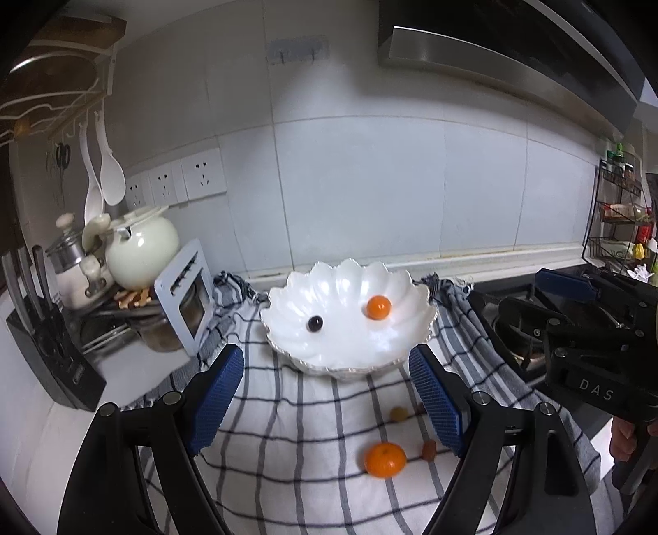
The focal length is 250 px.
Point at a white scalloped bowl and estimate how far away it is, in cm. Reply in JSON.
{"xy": [395, 346], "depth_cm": 39.2}
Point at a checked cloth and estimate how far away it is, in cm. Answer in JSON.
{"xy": [296, 432], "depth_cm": 28.6}
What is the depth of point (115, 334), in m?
0.372
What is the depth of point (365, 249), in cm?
54.0
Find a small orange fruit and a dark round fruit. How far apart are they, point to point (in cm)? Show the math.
Small orange fruit: pixel (378, 306), depth ~ 44.3 cm
Dark round fruit: pixel (316, 323), depth ~ 43.3 cm
Gap across the image ~ 11.5 cm
Depth gap = 44.3 - 43.3 = 1.0 cm
Total distance = sqrt(gap across the image**2 + depth gap**2) = sqrt(11.5**2 + 1.0**2) = 11.5 cm
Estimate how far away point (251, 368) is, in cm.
38.7
